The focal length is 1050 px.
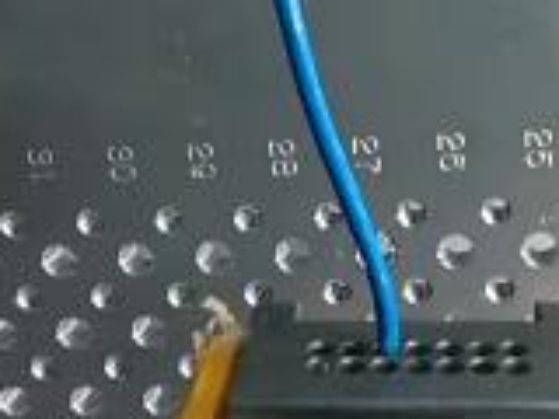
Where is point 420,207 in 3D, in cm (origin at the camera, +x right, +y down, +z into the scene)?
(3.3, 0.0, 24.7)

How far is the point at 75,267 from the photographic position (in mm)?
274

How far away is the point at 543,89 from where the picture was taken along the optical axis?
22.9 centimetres

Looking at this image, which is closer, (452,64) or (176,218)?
(452,64)

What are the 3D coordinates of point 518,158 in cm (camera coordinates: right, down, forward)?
(5.4, -1.2, 23.6)

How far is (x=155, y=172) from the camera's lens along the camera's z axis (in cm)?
25.8

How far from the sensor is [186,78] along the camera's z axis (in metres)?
0.248

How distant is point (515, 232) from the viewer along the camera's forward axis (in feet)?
0.794

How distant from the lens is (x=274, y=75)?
0.796 feet

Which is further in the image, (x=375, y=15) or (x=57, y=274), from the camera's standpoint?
(x=57, y=274)

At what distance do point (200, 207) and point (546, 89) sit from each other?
0.088 m

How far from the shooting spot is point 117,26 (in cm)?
24.7

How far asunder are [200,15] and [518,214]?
0.086m

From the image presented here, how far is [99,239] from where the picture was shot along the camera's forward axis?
0.267 metres

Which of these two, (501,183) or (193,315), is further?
(193,315)

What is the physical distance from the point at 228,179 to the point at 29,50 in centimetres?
5.5
